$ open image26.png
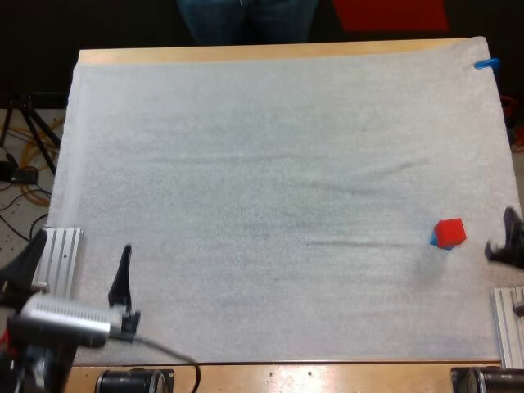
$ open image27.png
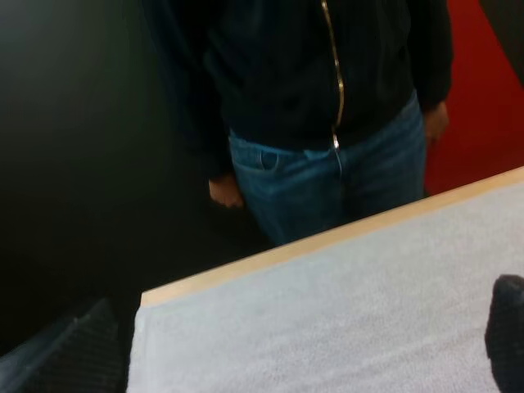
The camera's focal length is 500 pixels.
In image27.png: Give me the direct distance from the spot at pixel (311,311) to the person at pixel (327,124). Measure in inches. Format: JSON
{"value_in": 13.0}
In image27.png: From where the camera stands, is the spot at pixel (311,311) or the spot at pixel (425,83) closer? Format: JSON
{"value": "spot at pixel (311,311)"}
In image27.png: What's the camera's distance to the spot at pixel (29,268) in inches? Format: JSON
{"value_in": 49.1}
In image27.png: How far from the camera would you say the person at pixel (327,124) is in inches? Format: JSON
{"value_in": 34.2}
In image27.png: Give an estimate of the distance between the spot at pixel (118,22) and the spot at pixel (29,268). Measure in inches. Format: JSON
{"value_in": 25.5}
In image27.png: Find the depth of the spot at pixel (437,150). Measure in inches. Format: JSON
{"value_in": 44.0}
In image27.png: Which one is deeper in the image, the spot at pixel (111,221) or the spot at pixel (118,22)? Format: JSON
{"value": "spot at pixel (111,221)"}
